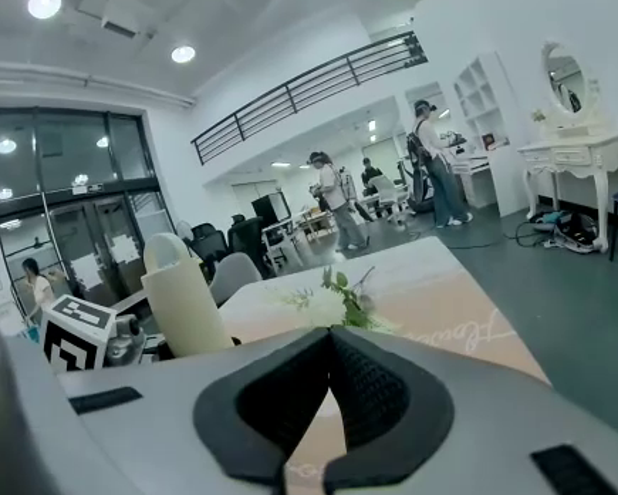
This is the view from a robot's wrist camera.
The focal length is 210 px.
### What distance is the spot at pixel column 174, row 205 from the camera at?
4.69 m

### Checking: how far is the spot at pixel column 482, row 354 from my camera right now?
0.20 m

### Depth reading at the spot at pixel column 526, row 279?
1.05 m

### How much distance separates the camera from the spot at pixel column 395, row 266?
0.51 m

